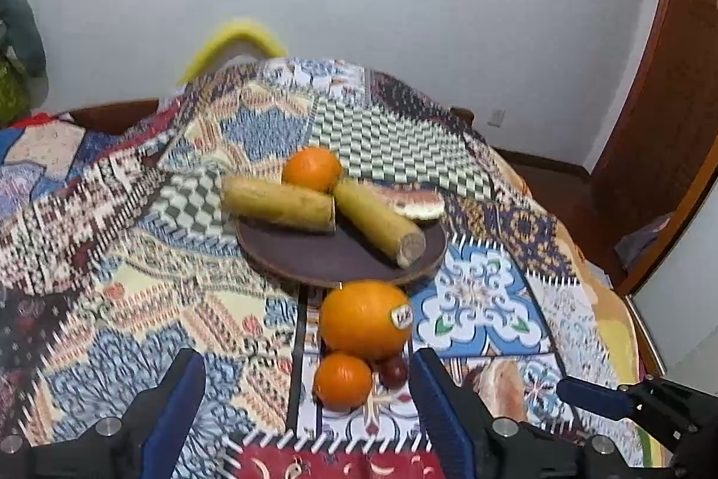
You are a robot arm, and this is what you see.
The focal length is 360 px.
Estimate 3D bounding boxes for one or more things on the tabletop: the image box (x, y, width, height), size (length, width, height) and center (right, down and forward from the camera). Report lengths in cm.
- large orange fruit: [313, 352, 60, 58]; [3.5, 2.9, 2.4]; [-1.0, 9.0, 21.1] cm
- large orange fruit: [319, 281, 94, 80]; [5.4, 3.8, 5.3]; [0.1, 5.9, 22.9] cm

